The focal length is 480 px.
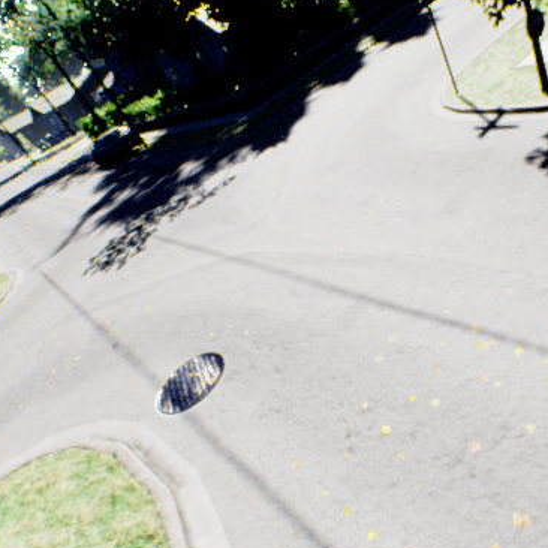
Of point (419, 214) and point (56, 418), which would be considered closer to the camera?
point (419, 214)

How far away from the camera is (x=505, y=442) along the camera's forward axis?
4026 millimetres

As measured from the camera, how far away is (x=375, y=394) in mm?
5277

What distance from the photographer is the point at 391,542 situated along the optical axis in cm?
395

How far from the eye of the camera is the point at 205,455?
6.07 metres

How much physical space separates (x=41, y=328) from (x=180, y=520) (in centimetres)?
886

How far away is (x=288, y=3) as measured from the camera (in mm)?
24183

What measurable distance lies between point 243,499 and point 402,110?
34.6 feet

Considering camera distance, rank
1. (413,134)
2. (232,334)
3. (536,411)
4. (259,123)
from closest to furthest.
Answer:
(536,411) < (232,334) < (413,134) < (259,123)

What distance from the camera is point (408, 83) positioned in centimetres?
1416

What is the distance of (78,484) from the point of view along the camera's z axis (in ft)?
22.3

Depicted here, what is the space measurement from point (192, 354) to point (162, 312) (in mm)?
2142

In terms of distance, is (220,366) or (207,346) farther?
(207,346)

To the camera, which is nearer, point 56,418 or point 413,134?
point 56,418

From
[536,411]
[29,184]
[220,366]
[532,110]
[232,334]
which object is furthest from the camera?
[29,184]

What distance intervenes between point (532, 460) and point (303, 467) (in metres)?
2.28

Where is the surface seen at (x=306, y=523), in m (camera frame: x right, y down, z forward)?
(0.33, 2.32, 4.55)

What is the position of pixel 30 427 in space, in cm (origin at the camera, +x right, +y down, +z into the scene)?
(-404, 259, 896)

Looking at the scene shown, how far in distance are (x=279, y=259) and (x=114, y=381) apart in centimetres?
349

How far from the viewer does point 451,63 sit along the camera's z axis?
13.6 metres

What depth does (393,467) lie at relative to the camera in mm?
4465

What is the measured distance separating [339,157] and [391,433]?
8437 millimetres

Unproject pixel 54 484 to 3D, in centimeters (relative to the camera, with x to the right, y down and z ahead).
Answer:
(-288, 283, 709)
